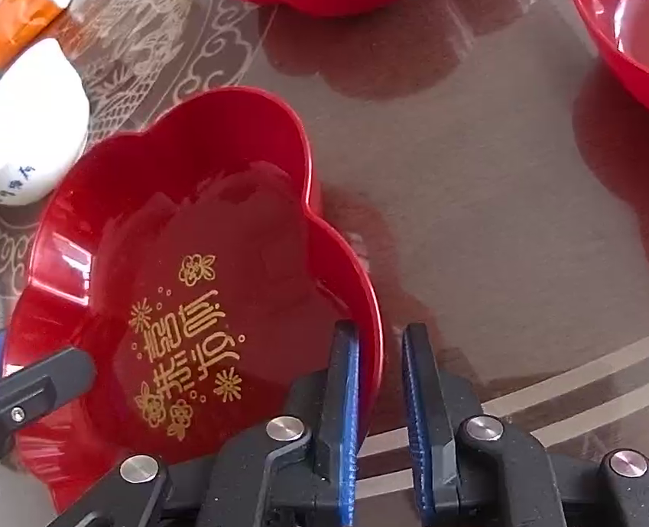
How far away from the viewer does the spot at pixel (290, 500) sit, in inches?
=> 2.7 in
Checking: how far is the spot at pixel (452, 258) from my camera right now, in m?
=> 0.150 m
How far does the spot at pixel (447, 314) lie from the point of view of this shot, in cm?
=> 14.6 cm
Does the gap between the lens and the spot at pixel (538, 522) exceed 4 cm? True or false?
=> true
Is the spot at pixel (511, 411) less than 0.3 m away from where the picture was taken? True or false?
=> true
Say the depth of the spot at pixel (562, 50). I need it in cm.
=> 15.3 cm
